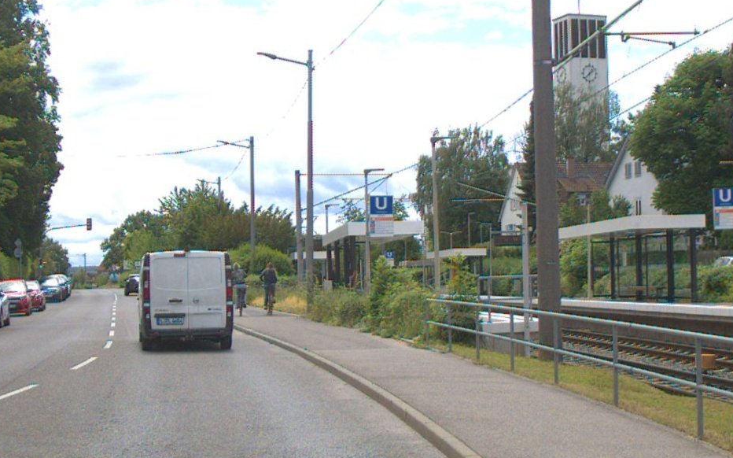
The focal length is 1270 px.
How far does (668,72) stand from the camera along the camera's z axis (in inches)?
2988

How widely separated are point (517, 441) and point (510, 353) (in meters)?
12.0

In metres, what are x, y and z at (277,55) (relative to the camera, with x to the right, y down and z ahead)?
(-3.10, -5.68, 43.88)

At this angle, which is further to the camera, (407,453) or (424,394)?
(424,394)

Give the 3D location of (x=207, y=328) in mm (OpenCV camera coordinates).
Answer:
(-3106, 1860, 24651)

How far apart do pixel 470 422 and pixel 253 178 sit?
209ft

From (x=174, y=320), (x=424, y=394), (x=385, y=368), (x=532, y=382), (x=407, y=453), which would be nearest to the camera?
(x=407, y=453)

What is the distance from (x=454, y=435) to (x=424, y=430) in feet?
3.18

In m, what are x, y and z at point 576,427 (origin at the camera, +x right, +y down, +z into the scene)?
(1.90, 1.72, 11.60)

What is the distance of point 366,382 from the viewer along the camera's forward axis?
1644 centimetres

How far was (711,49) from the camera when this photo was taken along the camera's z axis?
77717 millimetres

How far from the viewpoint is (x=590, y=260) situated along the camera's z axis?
5632 centimetres

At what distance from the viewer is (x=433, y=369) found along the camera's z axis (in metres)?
18.2

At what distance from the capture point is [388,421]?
42.0 ft

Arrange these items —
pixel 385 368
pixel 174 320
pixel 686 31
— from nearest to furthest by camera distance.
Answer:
1. pixel 385 368
2. pixel 686 31
3. pixel 174 320

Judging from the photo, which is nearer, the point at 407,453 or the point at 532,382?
the point at 407,453

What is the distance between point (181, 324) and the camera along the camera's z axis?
24.4 metres

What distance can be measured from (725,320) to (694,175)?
138 feet

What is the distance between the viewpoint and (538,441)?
35.2 ft

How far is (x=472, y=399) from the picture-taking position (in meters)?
13.8

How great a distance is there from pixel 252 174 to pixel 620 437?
64.6 meters

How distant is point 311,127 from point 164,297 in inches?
789
